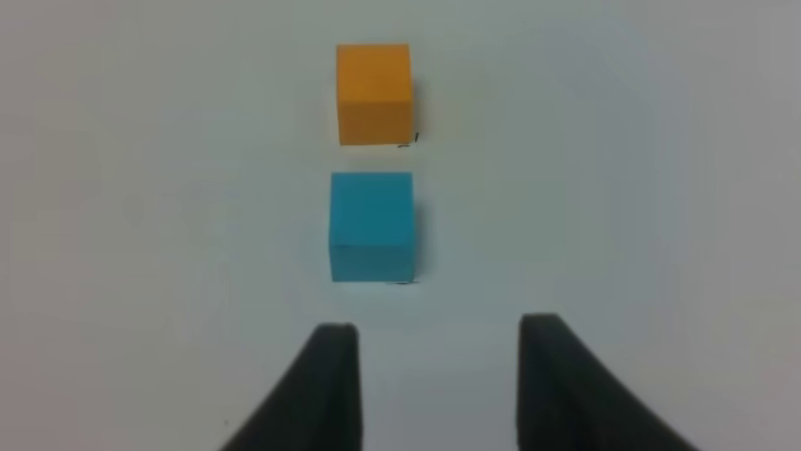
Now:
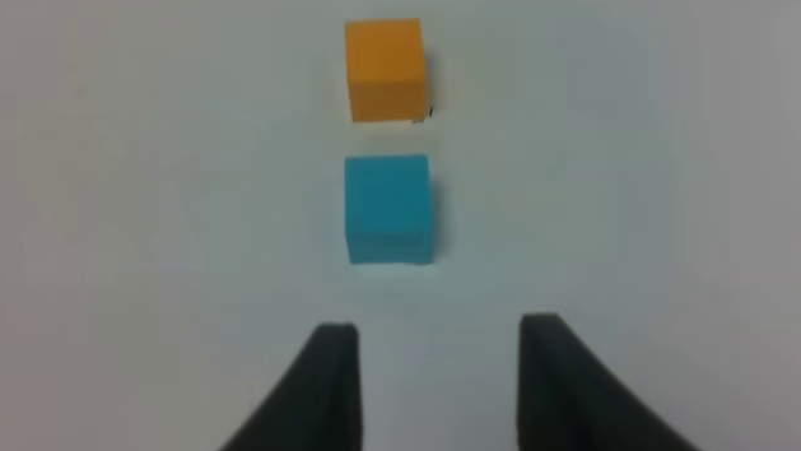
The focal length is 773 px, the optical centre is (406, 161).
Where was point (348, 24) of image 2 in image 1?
[339, 47]
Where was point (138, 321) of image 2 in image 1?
[117, 330]
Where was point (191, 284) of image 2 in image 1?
[172, 295]
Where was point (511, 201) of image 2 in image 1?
[493, 225]
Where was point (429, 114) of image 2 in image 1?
[415, 138]
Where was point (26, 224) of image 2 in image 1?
[10, 231]
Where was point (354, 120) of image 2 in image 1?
[342, 143]
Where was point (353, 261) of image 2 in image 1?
[335, 280]
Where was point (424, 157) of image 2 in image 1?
[410, 175]
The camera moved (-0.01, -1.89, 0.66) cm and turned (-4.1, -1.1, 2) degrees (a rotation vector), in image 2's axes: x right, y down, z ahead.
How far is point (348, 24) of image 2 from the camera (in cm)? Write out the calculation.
Match in image 1: (339, 47)
Lens distortion: small
With the camera's turn undone = (339, 47) rotated by (4.1, 1.1, -2) degrees = (348, -8)
Disparity in y = -8 - 24 = -32 px
Pixels from centre = -8 - 161 = -169 px
Depth = (focal length * move down - pixels from centre * move ahead) / disparity = (773 * (-1.89) - (-169) * 0.66) / (-32) = (-1460.97 - (-111.54)) / (-32) = -1349.43 / (-32) = 42.2 cm
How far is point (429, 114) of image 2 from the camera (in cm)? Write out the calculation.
Match in image 1: (415, 138)
Lens distortion: small
With the camera's turn undone = (415, 138) rotated by (4.1, 1.1, -2) degrees = (428, 82)
Disparity in y = 82 - 114 = -32 px
Pixels from centre = 82 - 161 = -79 px
Depth = (focal length * move down - pixels from centre * move ahead) / disparity = (773 * (-1.89) - (-79) * 0.66) / (-32) = (-1460.97 - (-52.14)) / (-32) = -1408.83 / (-32) = 44.0 cm
